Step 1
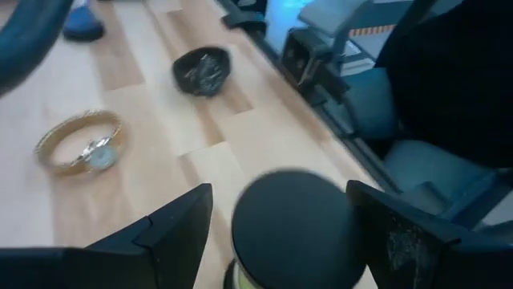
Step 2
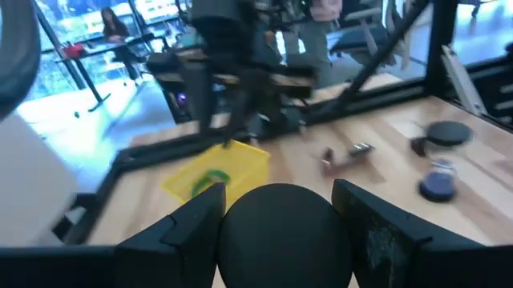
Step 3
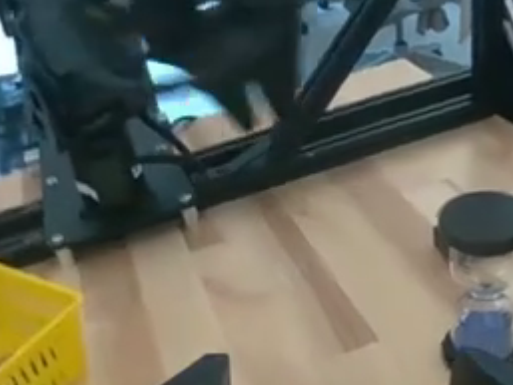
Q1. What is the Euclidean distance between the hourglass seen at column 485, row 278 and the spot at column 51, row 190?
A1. 40.8 cm

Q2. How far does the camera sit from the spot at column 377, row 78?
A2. 71.5 cm

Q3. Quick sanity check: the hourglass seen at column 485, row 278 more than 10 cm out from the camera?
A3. yes

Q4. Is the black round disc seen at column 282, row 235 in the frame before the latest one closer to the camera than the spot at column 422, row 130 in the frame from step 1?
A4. yes

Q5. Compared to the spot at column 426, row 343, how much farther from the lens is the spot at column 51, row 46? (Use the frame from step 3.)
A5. 7.9 cm

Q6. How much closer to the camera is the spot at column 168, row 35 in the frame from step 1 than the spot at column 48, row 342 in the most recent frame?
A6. 6.1 cm

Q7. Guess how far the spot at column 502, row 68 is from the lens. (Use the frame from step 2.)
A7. 56.5 cm

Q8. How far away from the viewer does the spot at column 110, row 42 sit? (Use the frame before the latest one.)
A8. 358.5 cm

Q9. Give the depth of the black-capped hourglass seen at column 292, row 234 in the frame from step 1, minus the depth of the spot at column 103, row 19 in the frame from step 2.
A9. -335.4 cm

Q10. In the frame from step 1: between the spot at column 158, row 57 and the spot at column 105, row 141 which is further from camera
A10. the spot at column 158, row 57

